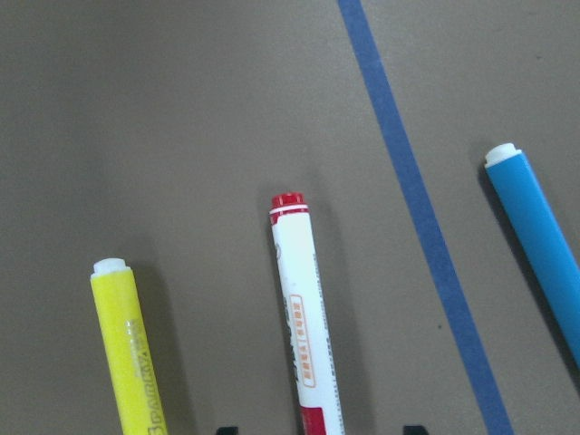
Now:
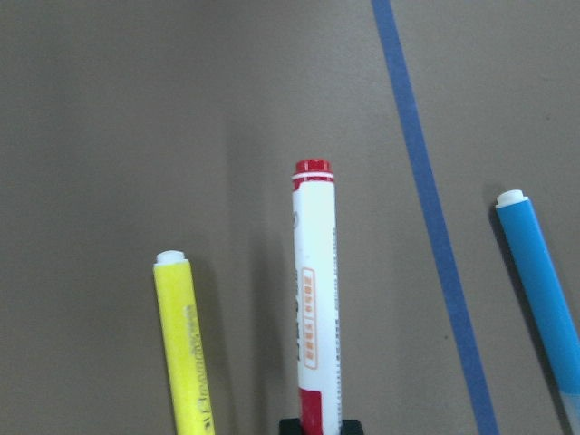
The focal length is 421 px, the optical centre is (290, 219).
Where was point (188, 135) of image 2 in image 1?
[119, 124]
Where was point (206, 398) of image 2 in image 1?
[159, 426]
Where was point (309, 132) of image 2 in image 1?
[258, 105]
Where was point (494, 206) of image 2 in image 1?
[483, 165]
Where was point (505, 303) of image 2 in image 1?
[507, 279]
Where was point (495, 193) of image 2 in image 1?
[482, 151]
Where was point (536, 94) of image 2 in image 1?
[520, 32]
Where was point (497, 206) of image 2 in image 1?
[486, 165]
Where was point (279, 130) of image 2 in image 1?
[223, 107]
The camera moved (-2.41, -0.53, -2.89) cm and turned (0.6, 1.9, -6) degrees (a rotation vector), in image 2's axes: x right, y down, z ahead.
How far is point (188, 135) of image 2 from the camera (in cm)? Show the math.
Same point in image 1: (119, 124)
Lens distortion: small
With the camera's turn undone = (119, 124) rotated by (-0.6, -1.9, 6) degrees = (114, 109)
Disparity in x = 114 - 188 = -74 px
Pixels from centre = 114 - 290 = -176 px
Depth = (focal length * move right - pixels from centre * move ahead) / disparity = (421 * (-2.41) - (-176) * (-2.89)) / (-74) = (-1014.61 - 508.64) / (-74) = -1523.25 / (-74) = 20.6 cm
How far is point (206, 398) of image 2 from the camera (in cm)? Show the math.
Same point in image 1: (159, 426)
Lens distortion: small
With the camera's turn undone = (159, 426) rotated by (-0.6, -1.9, 6) degrees = (121, 418)
Disparity in x = 121 - 206 = -85 px
Pixels from centre = 121 - 290 = -169 px
Depth = (focal length * move right - pixels from centre * move ahead) / disparity = (421 * (-2.41) - (-169) * (-2.89)) / (-85) = (-1014.61 - 488.41) / (-85) = -1503.02 / (-85) = 17.7 cm
